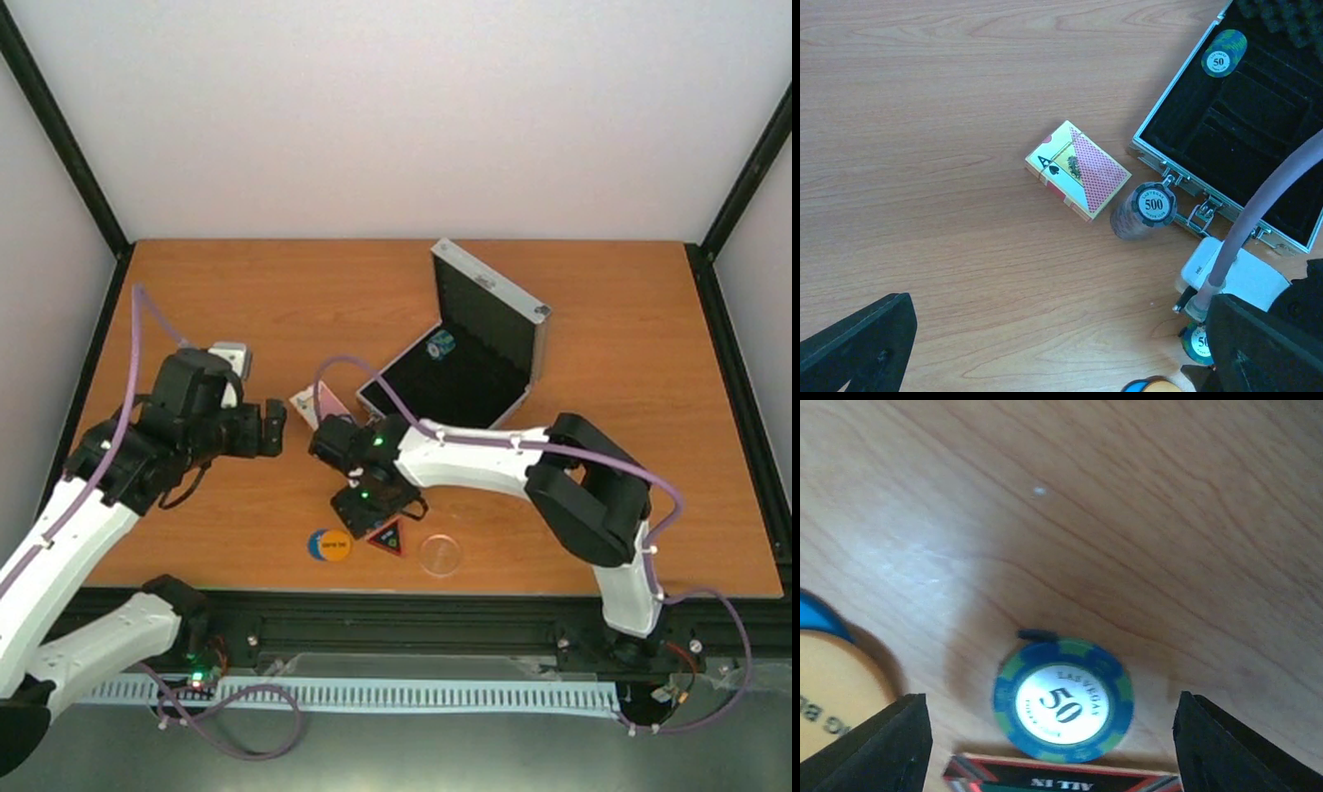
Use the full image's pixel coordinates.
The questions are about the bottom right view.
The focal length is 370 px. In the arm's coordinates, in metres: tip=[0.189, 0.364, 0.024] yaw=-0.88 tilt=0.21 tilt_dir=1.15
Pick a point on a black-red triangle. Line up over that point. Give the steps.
Black-red triangle: at (1062, 786)
Where the gripper would land: (1055, 696)
Gap right in the picture ~ 0.002 m
Gap up in the picture ~ -0.032 m
Picture right, in the arm's axes = (cos(yaw), sin(yaw)) = (cos(-0.88), sin(-0.88)) = (0.637, -0.771)
Picture up, in the arm's axes = (-sin(yaw), cos(yaw)) = (0.771, 0.637)
Move = gap right * picture right + gap up * picture up = 0.002 * (0.637, -0.771) + (-0.032) * (0.771, 0.637) = (-0.023, -0.022) m
Target = tip + move = (0.189, 0.364) + (-0.023, -0.022) = (0.166, 0.342) m
Distance to move = sqrt((-0.023)**2 + (-0.022)**2) = 0.032 m
Already lined up (within 0.02 m)? 0.032 >= 0.02, so no
